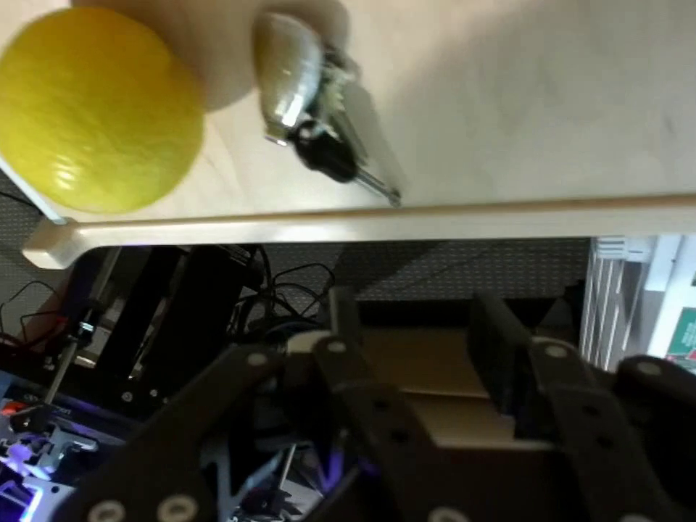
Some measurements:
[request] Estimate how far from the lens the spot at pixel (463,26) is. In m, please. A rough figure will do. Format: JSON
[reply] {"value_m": 0.16}
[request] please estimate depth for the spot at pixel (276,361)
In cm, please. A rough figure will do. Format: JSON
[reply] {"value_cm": 12}
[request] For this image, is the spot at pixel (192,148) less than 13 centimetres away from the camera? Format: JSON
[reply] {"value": false}
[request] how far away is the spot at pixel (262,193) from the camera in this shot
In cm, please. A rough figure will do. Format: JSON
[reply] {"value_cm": 24}
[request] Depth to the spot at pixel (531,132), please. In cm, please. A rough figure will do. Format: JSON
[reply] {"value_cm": 19}
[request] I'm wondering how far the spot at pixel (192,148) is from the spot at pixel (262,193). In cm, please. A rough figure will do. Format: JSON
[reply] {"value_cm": 6}
